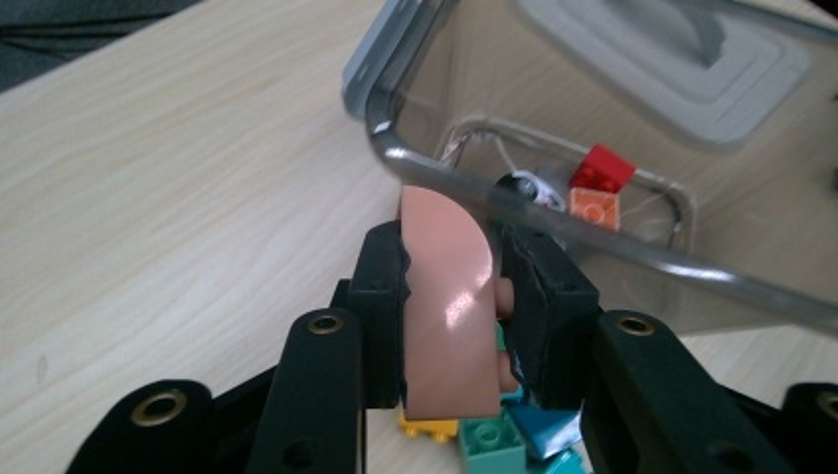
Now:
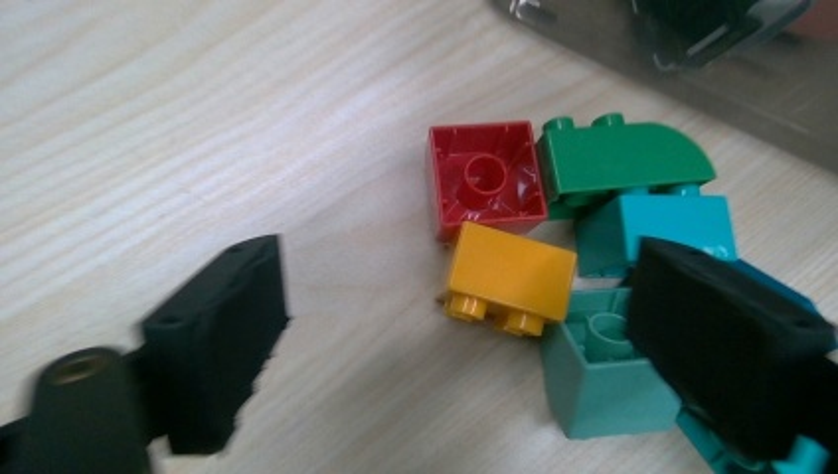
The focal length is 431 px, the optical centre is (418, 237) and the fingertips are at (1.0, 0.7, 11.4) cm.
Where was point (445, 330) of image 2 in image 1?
[403, 443]
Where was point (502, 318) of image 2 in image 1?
[433, 435]
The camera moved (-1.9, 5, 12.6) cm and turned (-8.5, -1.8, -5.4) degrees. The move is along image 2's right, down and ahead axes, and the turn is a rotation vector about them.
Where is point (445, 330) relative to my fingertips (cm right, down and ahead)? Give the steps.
In image 1: (403, 443)
Lens distortion: small
With the camera's turn undone = (403, 443) rotated by (8.5, 1.8, 5.4) degrees = (402, 368)
Shift in x = 402 - 445 = -43 px
Pixels from centre = 402 - 418 = -16 px
Depth = (focal length * move right - pixels from centre * move ahead) / shift = (431 * (-1.9) - (-16) * 12.6) / (-43) = (-818.9 - (-201.6)) / (-43) = -617.3 / (-43) = 14.4 cm
Right of the camera = (x - centre x) * depth / focal length = (445 - 418) * 14.4 / 431 = 0.9 cm
Down from the camera = (y - centre y) * depth / focal length = (330 - 237) * 14.4 / 431 = 3.1 cm
Offset = (right, down, depth) - fingertips = (0.9, 3.1, 14.4) - (1.0, 0.7, 11.4) = (-0.1, 2.4, 3.0) cm
Between the fingers? no
